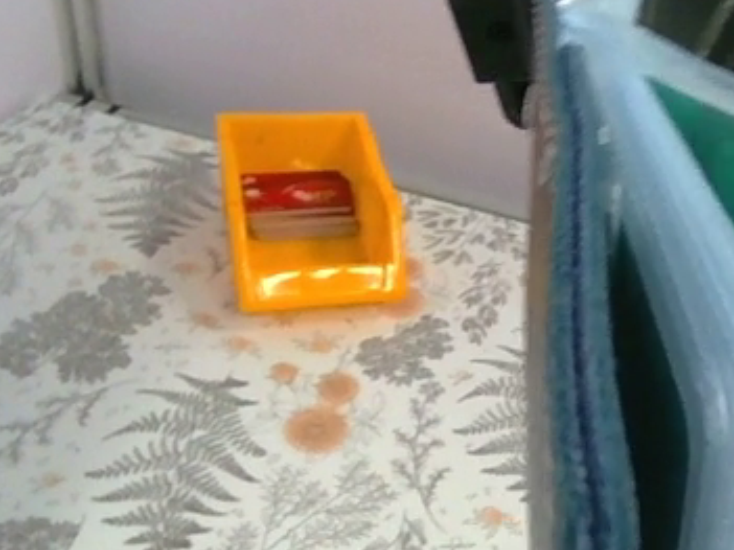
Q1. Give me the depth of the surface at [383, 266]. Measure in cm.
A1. 67.5 cm.

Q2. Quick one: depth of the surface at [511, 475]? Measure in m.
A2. 0.583 m.

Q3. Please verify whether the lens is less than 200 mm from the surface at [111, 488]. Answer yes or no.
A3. No.

